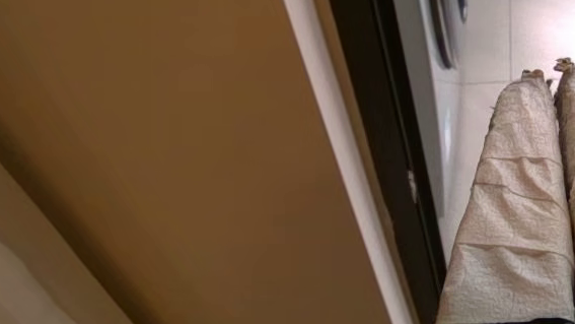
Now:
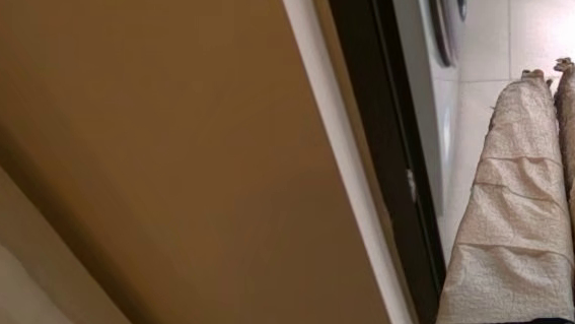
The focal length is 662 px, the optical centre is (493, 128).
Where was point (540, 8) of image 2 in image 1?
[541, 10]
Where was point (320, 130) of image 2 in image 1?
[322, 131]
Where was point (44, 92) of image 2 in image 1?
[46, 94]
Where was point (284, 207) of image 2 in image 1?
[285, 208]
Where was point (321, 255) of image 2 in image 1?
[323, 256]
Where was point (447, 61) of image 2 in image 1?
[448, 63]
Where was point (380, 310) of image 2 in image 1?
[381, 311]
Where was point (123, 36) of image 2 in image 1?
[125, 37]
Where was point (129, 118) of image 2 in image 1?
[131, 119]
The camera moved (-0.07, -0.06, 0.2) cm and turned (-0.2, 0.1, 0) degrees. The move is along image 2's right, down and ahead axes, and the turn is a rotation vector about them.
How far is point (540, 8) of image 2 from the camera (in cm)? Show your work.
In image 1: (541, 10)
Lens distortion: small
Without the rotation = (541, 10) rotated by (0.2, -0.1, 0) degrees = (540, 8)
Disparity in x = 540 − 540 = 0 px, too small to triangulate
Depth ≈ 186.9 cm
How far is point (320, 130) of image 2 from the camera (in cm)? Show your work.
In image 1: (322, 131)
Lens distortion: small
Without the rotation = (322, 131) rotated by (0.2, -0.1, 0) degrees = (321, 129)
Disparity in x = 321 − 320 = 1 px, too small to triangulate
Depth ≈ 57.3 cm
